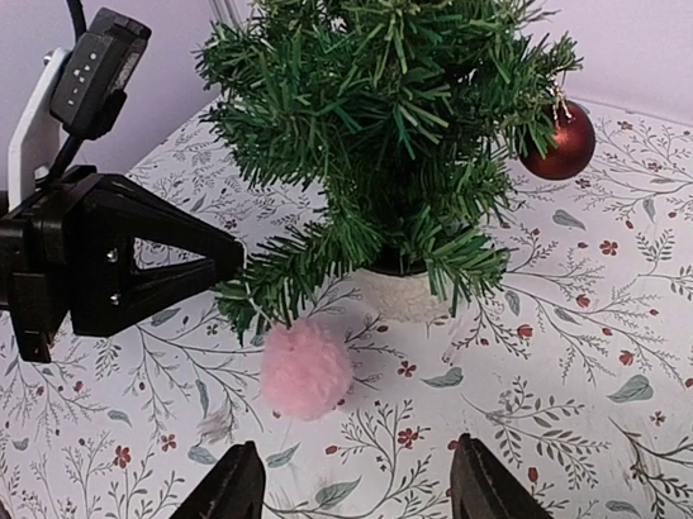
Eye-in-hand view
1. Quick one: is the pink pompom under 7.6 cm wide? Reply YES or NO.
YES
